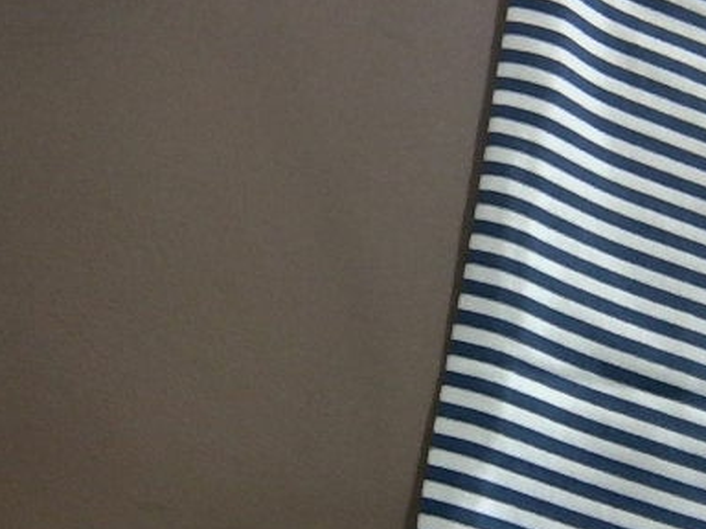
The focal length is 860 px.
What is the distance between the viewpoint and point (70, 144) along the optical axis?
170mm

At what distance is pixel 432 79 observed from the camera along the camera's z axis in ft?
0.596

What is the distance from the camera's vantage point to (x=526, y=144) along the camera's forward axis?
17.9 centimetres

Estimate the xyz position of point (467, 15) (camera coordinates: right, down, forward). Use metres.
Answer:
(0.025, -0.053, 0.185)

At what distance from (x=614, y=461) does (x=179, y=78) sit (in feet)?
0.386

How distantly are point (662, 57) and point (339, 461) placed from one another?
0.111 metres

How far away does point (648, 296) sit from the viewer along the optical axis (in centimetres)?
17.9

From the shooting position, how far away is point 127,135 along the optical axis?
0.563 ft

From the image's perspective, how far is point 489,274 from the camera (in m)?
0.174

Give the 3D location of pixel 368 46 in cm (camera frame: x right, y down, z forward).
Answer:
(0.3, -4.6, 18.1)

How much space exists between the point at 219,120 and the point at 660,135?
0.094 m

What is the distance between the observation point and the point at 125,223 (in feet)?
0.554

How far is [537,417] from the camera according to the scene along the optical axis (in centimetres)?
17.1

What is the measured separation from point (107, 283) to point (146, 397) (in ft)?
0.077

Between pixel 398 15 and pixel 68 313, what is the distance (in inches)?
3.60

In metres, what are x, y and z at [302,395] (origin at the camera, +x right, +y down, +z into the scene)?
(-0.010, 0.026, 0.168)

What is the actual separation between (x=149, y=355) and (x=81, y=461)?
0.077ft

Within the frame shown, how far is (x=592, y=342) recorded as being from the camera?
0.176 meters
